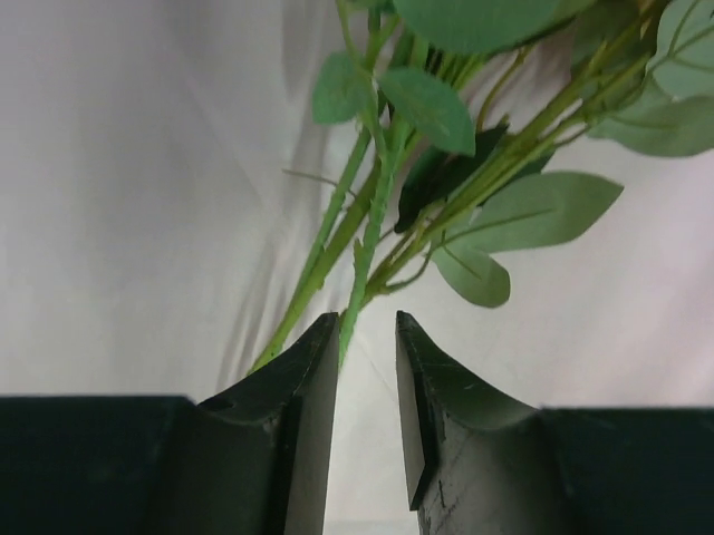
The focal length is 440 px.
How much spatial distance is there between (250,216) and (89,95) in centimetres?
6.9

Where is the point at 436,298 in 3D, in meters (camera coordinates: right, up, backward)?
(0.038, -0.015, -0.223)

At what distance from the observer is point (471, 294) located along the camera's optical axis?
0.607 feet

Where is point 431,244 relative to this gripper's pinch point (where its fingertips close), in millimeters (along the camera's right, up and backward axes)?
(27, 29, -28)

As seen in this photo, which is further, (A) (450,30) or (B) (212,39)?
(B) (212,39)

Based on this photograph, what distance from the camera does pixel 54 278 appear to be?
0.577 feet

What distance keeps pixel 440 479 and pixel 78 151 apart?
16.3 centimetres

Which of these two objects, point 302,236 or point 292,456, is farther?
point 302,236

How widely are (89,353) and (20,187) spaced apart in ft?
0.261

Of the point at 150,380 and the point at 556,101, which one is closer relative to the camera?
the point at 556,101

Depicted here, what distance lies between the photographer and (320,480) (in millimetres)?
100

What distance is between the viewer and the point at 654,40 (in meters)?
0.138

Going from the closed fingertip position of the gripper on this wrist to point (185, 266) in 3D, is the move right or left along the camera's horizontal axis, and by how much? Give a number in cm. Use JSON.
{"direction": "left", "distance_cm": 7.7}

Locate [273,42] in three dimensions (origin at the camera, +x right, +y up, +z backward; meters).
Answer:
(-0.031, 0.078, -0.150)

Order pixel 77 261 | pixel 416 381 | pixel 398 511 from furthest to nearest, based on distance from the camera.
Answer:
pixel 398 511 > pixel 77 261 > pixel 416 381

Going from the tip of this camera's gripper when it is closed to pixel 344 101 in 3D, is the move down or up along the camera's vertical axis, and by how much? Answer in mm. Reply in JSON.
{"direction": "up", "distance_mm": 72}

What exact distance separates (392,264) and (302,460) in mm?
109

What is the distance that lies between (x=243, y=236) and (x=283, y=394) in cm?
11.6

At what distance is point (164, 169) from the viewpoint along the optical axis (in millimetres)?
164

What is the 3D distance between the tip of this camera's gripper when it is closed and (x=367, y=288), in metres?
0.028

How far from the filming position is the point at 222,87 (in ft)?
0.505

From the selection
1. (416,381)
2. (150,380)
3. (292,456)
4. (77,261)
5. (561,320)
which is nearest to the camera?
(292,456)

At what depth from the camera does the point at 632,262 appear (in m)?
0.239

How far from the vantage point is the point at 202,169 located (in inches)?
6.58

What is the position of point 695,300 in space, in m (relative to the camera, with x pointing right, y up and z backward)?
(0.205, -0.020, -0.265)

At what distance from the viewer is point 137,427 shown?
0.108ft

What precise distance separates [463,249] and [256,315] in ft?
0.329
